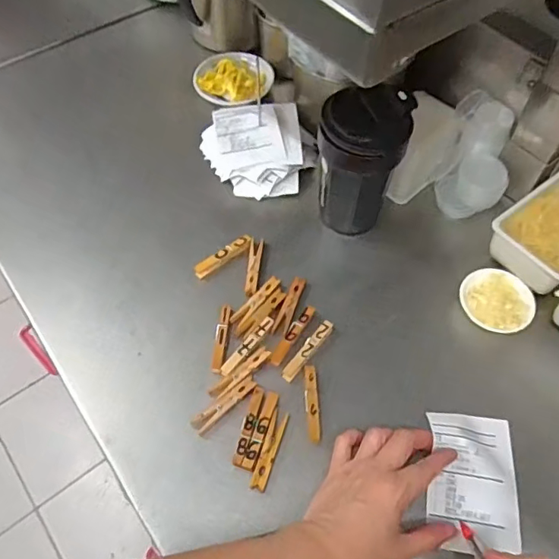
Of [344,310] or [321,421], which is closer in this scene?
[321,421]

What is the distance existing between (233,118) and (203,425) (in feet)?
1.23

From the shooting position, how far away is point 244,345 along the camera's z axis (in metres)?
0.51

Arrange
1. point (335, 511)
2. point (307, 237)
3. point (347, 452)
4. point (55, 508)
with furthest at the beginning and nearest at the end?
point (55, 508), point (307, 237), point (347, 452), point (335, 511)

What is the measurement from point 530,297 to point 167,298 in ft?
1.25

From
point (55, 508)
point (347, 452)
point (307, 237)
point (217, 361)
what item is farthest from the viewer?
point (55, 508)

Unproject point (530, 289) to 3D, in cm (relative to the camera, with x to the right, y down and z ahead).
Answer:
(25.9, 1.1, 52.7)

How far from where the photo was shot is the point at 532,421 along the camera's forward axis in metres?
0.49

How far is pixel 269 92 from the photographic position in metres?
0.72

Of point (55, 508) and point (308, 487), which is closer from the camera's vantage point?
point (308, 487)

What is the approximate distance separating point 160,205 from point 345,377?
304 mm

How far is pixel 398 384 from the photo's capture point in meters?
0.50

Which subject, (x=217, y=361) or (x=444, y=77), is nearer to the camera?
(x=217, y=361)

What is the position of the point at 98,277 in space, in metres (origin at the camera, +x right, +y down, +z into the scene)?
(-0.202, -0.002, 0.570)

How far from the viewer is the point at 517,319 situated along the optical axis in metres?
0.52

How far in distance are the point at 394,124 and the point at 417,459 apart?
0.998ft

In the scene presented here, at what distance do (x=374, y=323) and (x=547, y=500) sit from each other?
22.4 cm

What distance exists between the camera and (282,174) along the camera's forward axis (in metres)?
0.61

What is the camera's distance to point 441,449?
45.1 centimetres

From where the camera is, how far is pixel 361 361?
1.646ft

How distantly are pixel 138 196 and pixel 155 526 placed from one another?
0.37 meters

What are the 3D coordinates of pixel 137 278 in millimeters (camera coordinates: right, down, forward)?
(-159, -1, 572)

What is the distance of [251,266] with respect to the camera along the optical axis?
0.56m
